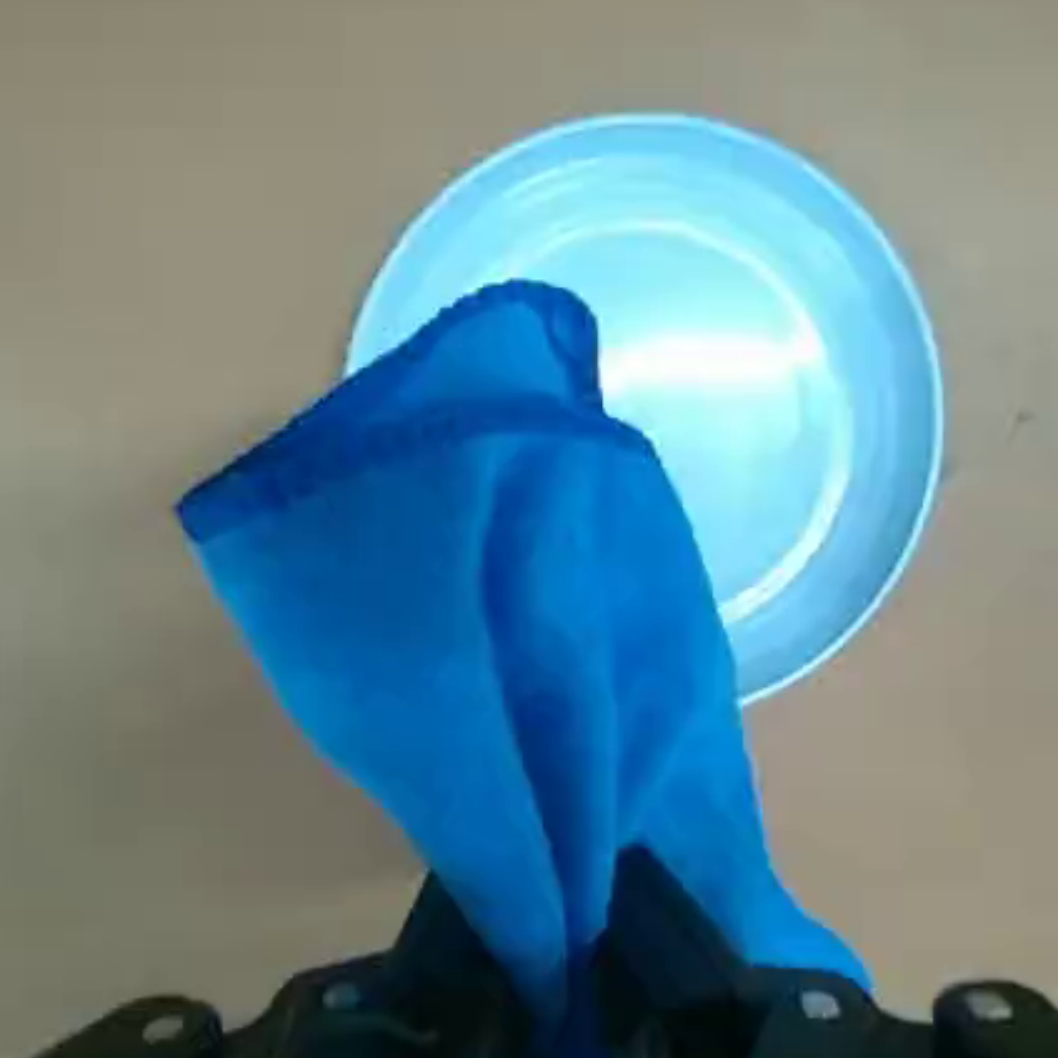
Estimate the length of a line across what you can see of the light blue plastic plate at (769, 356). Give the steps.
True span: about 18.9 cm
Opposite edges: (466, 173), (913, 544)
Span in pixels = sqrt((913 - 466)^2 + (544 - 173)^2) = 581 px
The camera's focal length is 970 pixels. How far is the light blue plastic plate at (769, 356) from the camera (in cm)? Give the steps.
Depth = focal length * true span / span in pixels = 970 * 18.9 / 581 = 31.6 cm
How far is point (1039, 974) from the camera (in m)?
0.40
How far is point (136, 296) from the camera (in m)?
0.32
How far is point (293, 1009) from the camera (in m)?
0.10
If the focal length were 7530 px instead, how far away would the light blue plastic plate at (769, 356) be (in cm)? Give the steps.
Depth = focal length * true span / span in pixels = 7530 * 18.9 / 581 = 245.0 cm
